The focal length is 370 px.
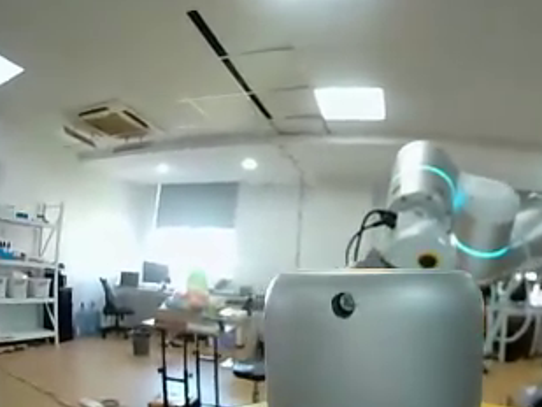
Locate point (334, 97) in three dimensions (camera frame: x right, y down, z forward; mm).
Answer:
(519, -948, 3188)

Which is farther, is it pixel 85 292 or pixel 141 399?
pixel 85 292

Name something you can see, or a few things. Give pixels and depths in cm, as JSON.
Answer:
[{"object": "probe", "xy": [374, 357], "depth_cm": 6.5}]

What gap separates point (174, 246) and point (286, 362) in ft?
19.023

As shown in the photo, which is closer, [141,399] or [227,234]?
[141,399]

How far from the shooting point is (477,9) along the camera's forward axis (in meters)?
1.771

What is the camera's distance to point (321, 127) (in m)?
3.892

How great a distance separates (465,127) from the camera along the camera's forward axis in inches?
132.49

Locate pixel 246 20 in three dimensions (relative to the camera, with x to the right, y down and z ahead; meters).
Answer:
(-0.236, -1.212, 2.282)

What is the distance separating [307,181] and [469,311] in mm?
5312

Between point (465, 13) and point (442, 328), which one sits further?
point (465, 13)

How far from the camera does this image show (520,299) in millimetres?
4177

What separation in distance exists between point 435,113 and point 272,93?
152.7 cm

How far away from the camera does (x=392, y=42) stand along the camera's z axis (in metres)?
2.321

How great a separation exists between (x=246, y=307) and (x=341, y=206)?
2.035m

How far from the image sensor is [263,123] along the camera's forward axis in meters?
3.957

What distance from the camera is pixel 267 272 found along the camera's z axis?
5.249 meters

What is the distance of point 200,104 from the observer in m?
3.579
